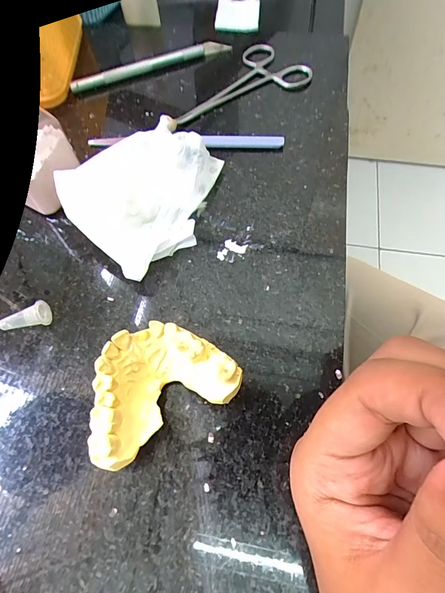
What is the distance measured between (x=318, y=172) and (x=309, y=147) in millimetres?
25

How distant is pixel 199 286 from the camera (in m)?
0.204

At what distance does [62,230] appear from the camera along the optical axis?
224 mm

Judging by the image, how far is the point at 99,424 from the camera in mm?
146

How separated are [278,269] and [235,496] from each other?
0.390ft

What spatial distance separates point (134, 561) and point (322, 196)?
220 mm

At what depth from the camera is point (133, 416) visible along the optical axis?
0.159 meters

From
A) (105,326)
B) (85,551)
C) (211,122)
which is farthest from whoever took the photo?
(211,122)

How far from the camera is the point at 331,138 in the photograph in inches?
10.06

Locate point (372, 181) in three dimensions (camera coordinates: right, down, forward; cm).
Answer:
(57.1, -43.7, 134.8)

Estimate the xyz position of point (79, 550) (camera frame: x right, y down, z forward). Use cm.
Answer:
(-6.0, 10.6, 14.8)

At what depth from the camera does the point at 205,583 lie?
0.467ft

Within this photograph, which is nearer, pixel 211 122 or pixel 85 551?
pixel 85 551

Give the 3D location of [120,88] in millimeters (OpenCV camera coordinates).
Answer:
(-84, -170, 290)

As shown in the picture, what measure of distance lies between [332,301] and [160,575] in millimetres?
150

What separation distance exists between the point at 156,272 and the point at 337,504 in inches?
5.79

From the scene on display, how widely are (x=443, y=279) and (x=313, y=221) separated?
112.8 centimetres

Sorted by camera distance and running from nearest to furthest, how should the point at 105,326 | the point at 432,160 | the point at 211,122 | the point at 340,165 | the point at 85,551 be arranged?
the point at 85,551 → the point at 105,326 → the point at 340,165 → the point at 211,122 → the point at 432,160

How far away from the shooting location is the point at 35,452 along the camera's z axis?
16.7 centimetres

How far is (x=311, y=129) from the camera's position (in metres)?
0.261

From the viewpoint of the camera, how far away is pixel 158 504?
15.6cm

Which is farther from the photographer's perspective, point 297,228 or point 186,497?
point 297,228

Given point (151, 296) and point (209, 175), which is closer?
point (151, 296)
